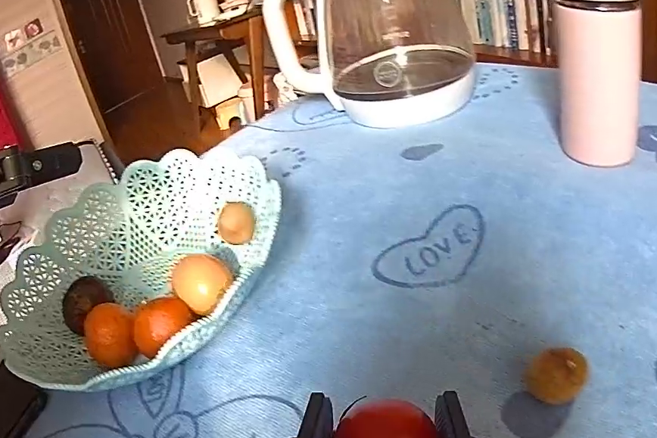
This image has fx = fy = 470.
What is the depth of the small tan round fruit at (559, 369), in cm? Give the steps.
Physical size ~ 2.7 cm
Edge pixels: (539, 400), (574, 348)
Size in the image = sqrt((574 - 539)**2 + (400 - 348)**2) = 63 px
Distance from the camera = focal length * physical size / size in the image = 470 * 2.7 / 63 = 20.1 cm
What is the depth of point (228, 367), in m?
0.248
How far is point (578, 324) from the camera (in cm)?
22.5
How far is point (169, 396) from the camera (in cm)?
23.7
